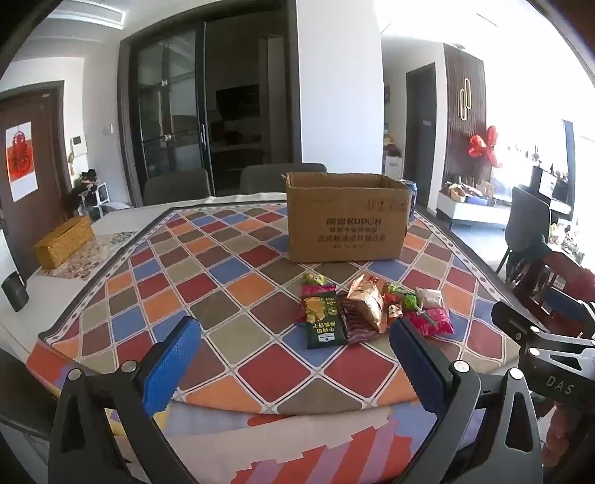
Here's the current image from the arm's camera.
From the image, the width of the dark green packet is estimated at 4.8 centimetres.
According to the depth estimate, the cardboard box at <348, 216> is 39.2 centimetres from the camera.
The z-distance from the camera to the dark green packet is 28.8 centimetres.
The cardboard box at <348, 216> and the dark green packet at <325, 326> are 20.0 centimetres apart.
